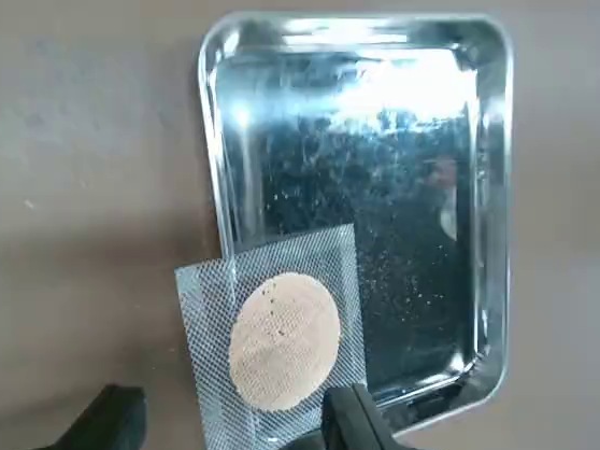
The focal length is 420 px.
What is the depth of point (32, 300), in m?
0.210
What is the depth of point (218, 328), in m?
0.220
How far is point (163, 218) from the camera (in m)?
0.226
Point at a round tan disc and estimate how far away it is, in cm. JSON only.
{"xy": [284, 339], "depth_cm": 24.3}
